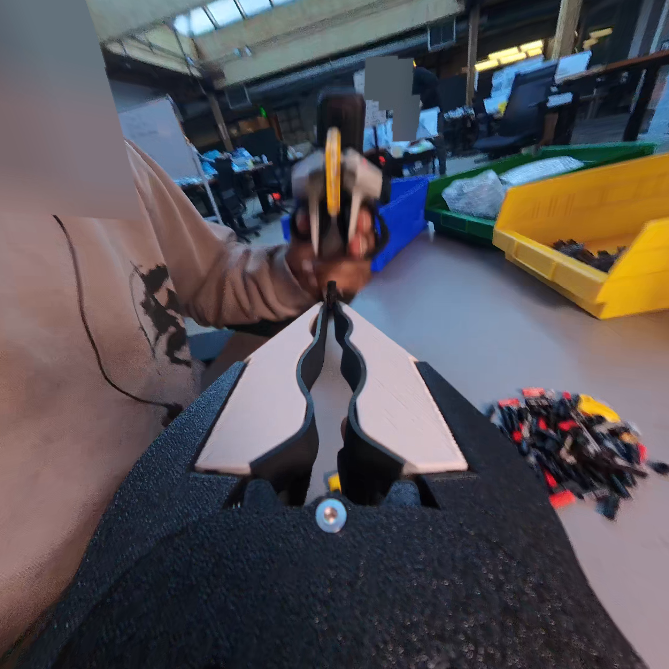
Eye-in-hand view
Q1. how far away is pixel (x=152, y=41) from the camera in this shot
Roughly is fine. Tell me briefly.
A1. I'd say 4.9 m.

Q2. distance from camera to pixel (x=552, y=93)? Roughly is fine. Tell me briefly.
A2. The depth is 2.9 m.

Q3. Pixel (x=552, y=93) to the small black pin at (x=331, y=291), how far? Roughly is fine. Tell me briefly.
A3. Approximately 4.3 m.

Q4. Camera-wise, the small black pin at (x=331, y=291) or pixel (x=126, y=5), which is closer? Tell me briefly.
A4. The small black pin at (x=331, y=291).

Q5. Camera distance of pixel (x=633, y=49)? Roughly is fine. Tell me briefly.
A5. Estimated at 4.3 m.

